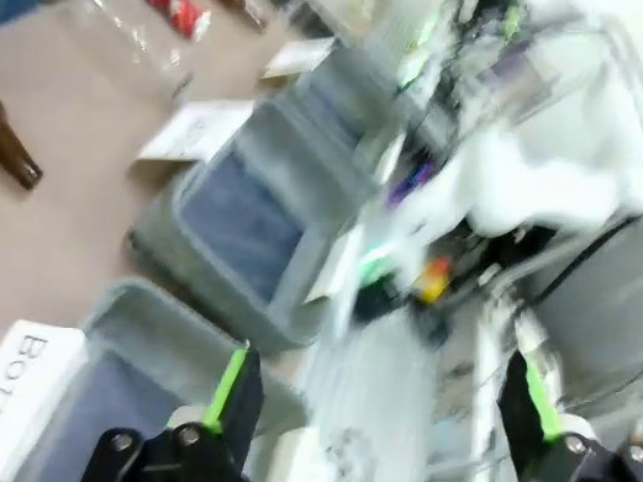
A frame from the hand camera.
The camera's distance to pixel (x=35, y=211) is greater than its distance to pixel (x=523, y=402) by 0.32 meters.
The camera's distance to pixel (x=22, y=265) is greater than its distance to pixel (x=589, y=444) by 0.30 meters.
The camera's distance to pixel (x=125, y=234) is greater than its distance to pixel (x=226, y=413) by 0.41 meters.
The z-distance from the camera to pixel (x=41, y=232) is 0.43 meters.
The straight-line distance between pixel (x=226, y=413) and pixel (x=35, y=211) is 0.45 meters.
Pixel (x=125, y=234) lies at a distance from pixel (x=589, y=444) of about 0.54 meters.
